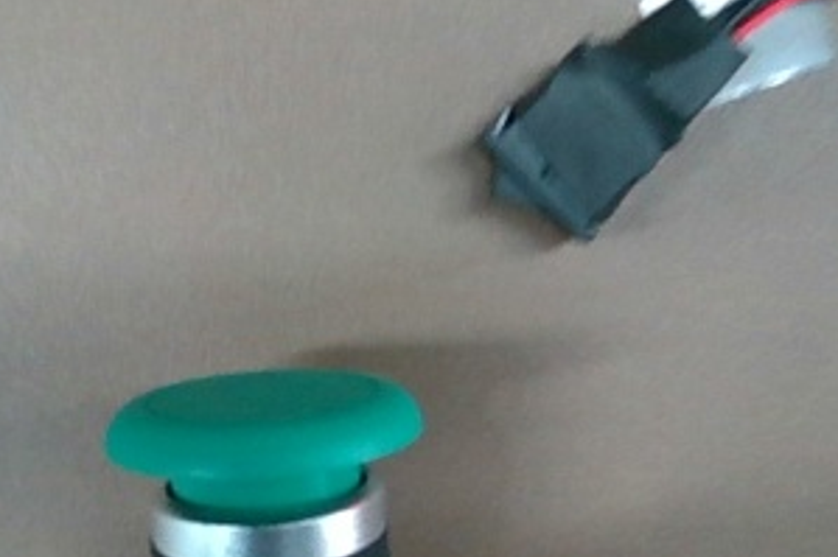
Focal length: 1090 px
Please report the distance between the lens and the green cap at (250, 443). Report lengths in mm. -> 127 mm.
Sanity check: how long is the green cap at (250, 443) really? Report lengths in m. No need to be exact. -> 0.04 m.
